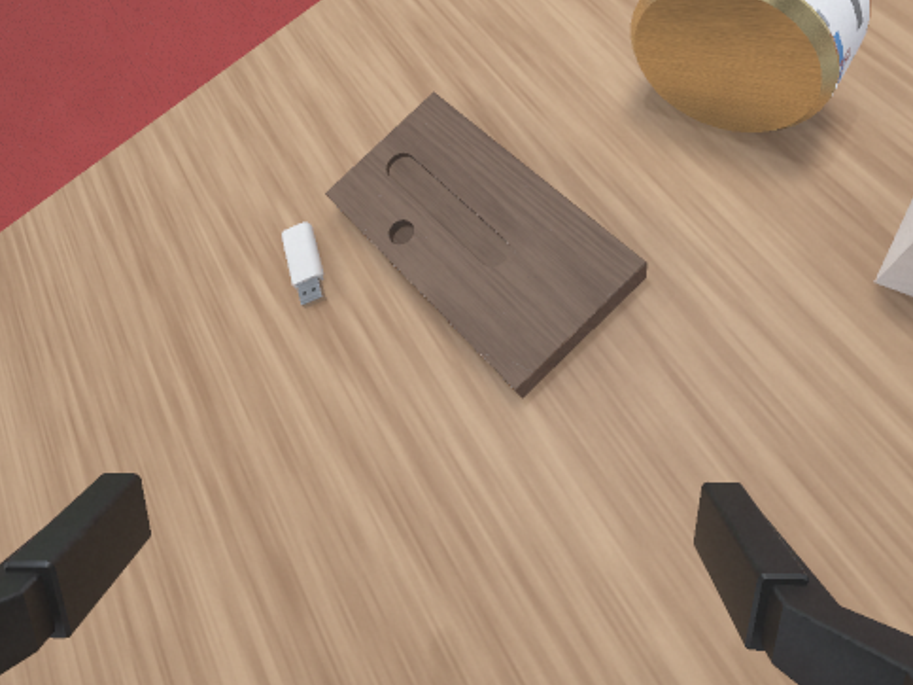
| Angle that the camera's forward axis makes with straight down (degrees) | 23 |
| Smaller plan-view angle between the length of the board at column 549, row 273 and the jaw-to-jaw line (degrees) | 47 |
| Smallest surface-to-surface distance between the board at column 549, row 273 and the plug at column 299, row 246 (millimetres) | 17 |
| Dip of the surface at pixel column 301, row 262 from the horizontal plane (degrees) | 0 |
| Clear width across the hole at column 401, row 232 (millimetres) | 13 |
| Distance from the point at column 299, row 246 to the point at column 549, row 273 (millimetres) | 133 |
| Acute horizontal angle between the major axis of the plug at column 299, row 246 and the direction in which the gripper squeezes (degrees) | 71 |
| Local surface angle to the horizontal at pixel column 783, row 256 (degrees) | 0 |
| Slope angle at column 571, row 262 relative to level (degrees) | 0 |
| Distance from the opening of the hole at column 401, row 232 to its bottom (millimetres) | 6 |
